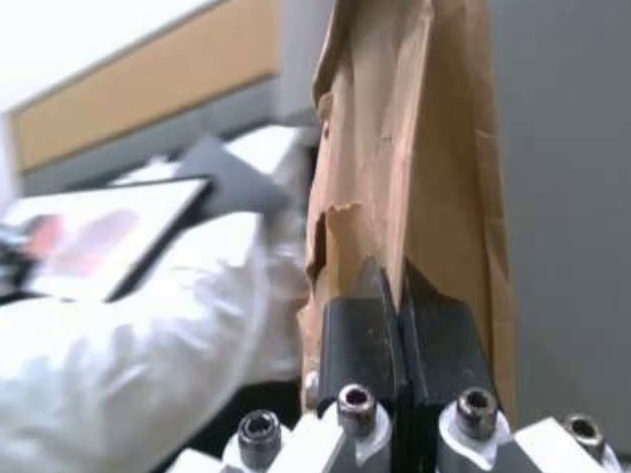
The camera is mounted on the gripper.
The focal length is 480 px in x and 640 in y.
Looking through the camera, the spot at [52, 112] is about 221.6cm away.
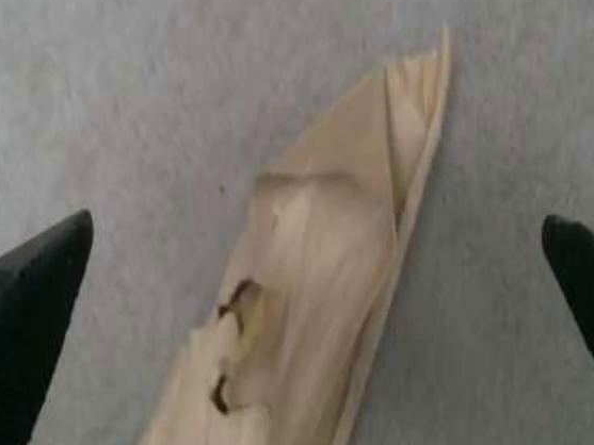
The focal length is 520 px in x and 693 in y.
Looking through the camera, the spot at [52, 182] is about 25.4cm away.
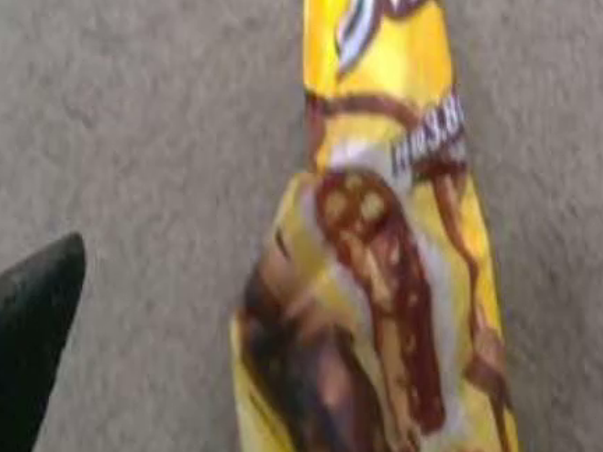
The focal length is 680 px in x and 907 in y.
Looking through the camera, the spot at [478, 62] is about 18.8cm away.
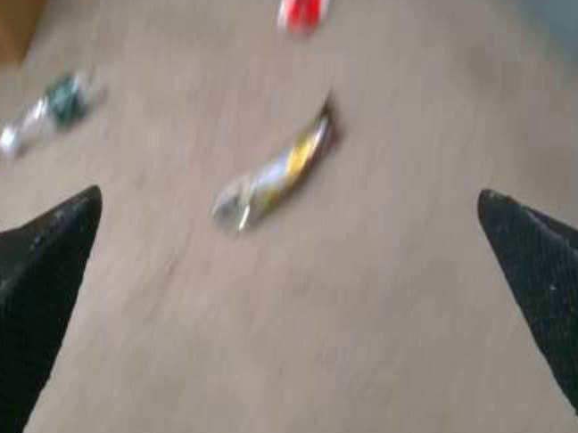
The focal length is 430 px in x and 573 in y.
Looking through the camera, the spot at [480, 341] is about 40.3cm away.
